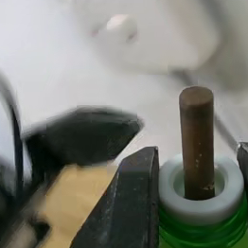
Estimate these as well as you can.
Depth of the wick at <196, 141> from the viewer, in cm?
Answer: It's about 8.1 cm away.
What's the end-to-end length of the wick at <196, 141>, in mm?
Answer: Around 26 mm long.
